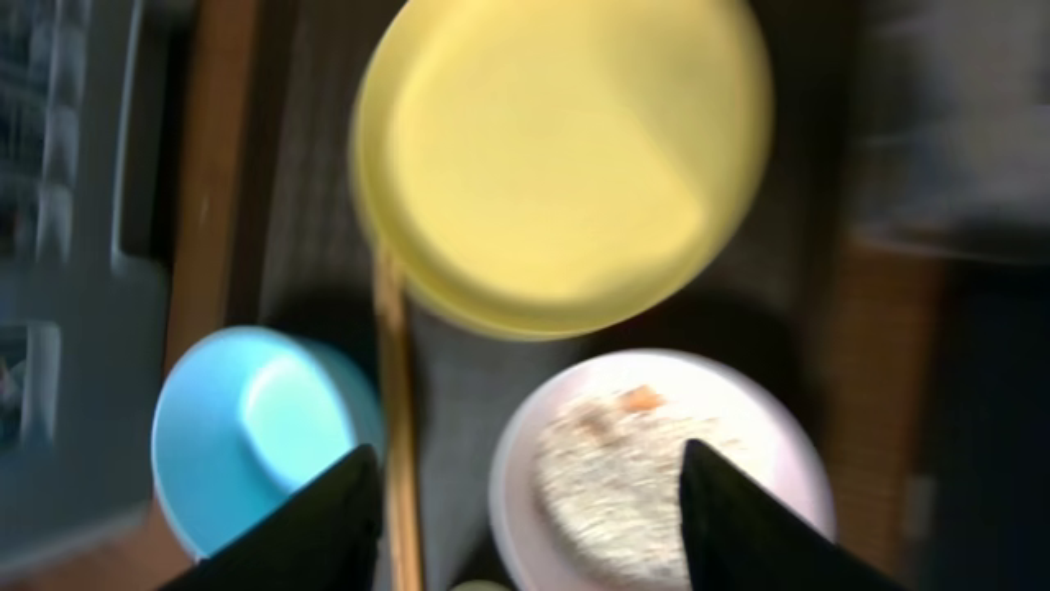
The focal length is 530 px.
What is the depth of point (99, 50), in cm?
27.4
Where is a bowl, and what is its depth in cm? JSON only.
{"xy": [676, 371], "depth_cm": 22.7}
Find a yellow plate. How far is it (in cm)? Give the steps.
Pixel: (563, 117)
Edges: (353, 169), (762, 169)
Size in the image = 762 - 353 = 409 px
Real size: about 19.0 cm
Depth = focal length * real size / size in the image = 530 * 19.0 / 409 = 24.6 cm
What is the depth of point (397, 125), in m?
0.27
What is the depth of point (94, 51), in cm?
27.2
